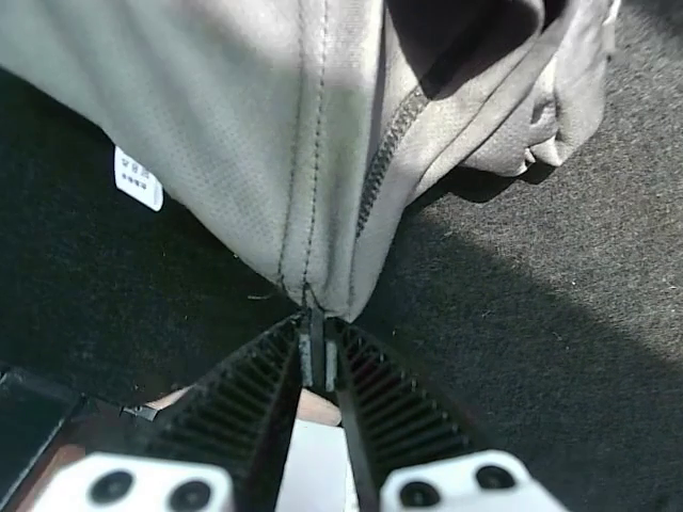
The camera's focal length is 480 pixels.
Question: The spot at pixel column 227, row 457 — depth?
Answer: 8.1 cm.

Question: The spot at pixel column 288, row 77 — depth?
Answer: 12.1 cm.

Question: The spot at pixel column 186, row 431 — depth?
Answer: 8.7 cm.

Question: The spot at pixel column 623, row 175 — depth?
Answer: 17.6 cm.

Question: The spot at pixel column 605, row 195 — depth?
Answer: 18.0 cm.

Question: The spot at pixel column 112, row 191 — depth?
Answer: 18.9 cm.

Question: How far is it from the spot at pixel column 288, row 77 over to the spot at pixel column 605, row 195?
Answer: 12.8 cm.

